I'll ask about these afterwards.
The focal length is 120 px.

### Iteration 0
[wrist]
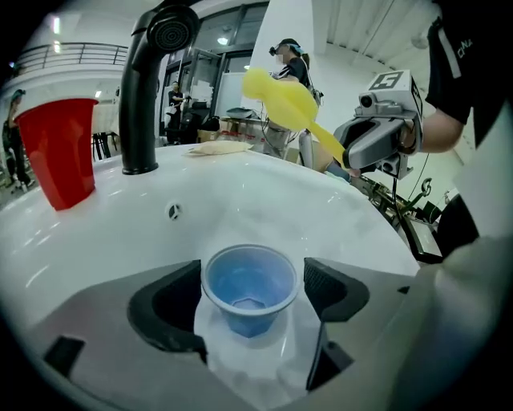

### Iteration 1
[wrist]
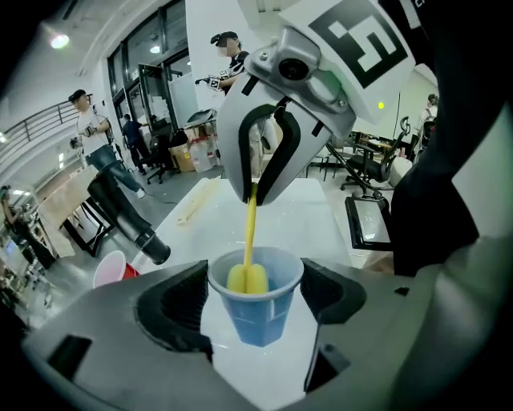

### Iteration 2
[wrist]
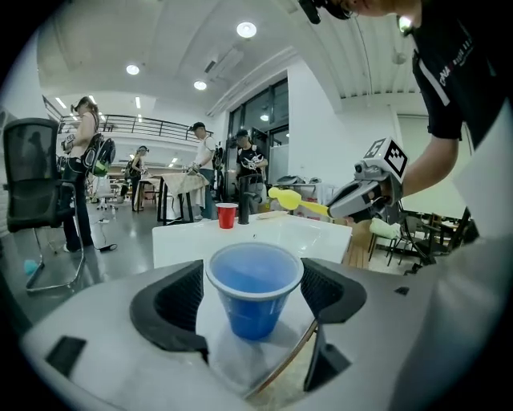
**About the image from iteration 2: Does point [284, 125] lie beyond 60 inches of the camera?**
yes

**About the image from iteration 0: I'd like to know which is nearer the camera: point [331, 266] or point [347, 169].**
point [331, 266]

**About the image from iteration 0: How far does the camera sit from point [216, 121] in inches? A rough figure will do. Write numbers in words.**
seventy-one inches

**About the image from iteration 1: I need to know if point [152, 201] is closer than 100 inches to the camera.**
yes

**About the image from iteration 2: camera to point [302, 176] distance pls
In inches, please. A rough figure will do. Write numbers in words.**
one hundred one inches

